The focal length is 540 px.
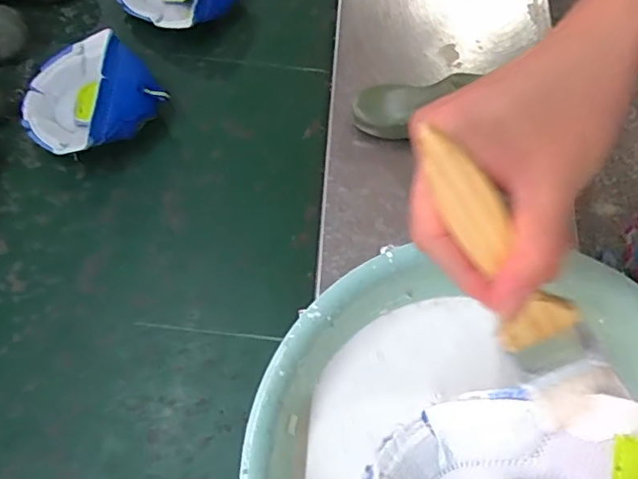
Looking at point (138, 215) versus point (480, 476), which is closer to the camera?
point (480, 476)

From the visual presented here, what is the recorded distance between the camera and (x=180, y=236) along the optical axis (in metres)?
0.54

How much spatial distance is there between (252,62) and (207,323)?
301 mm

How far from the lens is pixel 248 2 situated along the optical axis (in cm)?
62.6

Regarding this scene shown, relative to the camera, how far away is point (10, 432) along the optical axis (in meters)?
0.45

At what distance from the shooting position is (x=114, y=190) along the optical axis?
0.55m

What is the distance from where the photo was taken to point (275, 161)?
22.73 inches

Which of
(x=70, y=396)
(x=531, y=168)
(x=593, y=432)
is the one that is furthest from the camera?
(x=70, y=396)

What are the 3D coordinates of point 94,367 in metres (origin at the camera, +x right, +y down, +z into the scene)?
(-0.197, 0.112, 0.478)

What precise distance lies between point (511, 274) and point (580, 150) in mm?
54

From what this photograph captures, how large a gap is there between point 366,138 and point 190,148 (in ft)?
0.61

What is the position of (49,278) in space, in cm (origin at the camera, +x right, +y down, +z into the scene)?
(-25.1, 3.6, 50.7)

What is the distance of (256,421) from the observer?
0.33 meters

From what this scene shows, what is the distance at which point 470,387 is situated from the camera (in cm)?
40.8

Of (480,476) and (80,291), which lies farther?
(80,291)

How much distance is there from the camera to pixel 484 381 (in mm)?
408

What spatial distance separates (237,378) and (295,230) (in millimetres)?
154

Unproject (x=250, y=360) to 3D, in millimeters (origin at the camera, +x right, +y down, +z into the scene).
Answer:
(-61, 108, 488)

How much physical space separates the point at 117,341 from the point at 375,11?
17.85 inches

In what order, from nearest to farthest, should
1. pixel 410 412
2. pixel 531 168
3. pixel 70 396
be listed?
pixel 531 168 < pixel 410 412 < pixel 70 396

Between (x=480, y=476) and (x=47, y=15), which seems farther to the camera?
(x=47, y=15)

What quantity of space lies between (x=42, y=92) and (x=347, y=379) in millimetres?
436

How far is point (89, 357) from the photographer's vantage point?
18.93 inches
